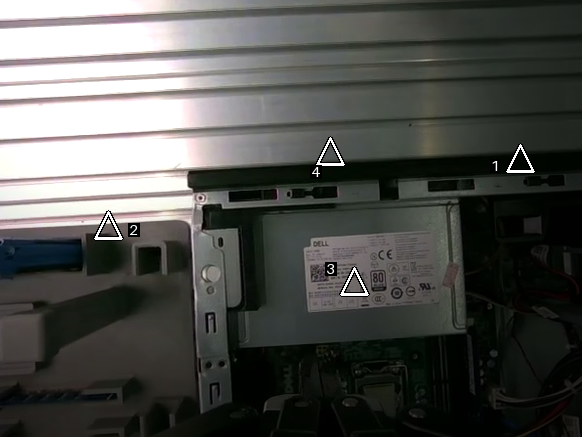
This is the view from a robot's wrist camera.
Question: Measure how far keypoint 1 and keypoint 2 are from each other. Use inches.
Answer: around 14 in

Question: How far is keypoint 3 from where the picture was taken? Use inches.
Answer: around 9 in

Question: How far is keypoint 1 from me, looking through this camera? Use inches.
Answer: around 9 in

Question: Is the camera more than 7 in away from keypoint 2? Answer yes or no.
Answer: yes

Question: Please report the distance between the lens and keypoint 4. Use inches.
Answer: around 15 in

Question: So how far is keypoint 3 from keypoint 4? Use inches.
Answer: around 8 in

